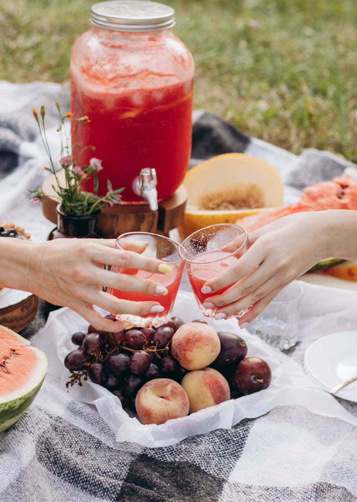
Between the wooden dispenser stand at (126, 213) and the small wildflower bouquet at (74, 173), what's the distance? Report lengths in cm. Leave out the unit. 11.4
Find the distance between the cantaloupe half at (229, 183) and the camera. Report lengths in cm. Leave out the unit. 131.7
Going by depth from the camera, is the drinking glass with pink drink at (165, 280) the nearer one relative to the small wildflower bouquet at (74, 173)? Yep
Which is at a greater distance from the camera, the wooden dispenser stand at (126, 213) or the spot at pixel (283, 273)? wooden dispenser stand at (126, 213)
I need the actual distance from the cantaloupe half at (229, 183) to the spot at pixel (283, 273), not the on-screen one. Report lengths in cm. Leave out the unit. 47.6
